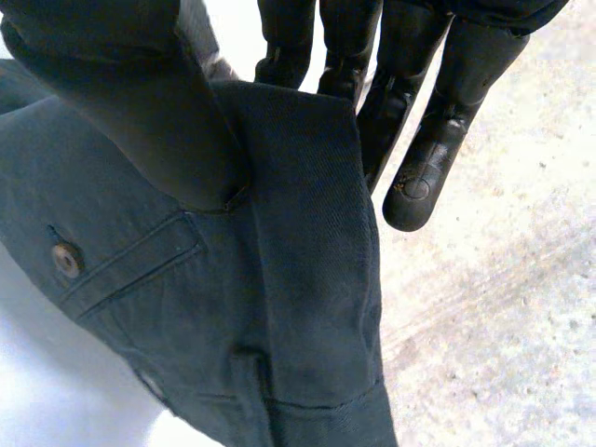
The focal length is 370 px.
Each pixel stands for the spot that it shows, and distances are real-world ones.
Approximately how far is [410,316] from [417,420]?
177 millimetres

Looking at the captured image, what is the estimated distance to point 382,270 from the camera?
2.477 feet

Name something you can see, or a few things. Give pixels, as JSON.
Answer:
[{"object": "cloth", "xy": [279, 307]}]

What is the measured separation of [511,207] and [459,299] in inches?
7.61

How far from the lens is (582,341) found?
21.60 inches

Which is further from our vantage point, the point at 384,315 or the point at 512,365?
the point at 384,315

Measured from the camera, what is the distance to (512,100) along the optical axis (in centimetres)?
72.7

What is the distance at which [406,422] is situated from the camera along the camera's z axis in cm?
63.8

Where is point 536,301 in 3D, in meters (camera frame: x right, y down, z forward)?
(0.396, 0.132, 0.595)

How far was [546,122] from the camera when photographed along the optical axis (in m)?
0.68

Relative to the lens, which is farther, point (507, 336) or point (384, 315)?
point (384, 315)

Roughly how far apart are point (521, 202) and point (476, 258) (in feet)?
0.42

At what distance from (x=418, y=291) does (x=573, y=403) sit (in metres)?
0.28

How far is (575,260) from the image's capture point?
587 mm

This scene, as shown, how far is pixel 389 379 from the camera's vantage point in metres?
0.68

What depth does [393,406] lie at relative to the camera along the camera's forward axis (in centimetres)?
65.9

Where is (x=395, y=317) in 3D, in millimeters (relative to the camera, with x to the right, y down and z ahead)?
(195, 187, 710)
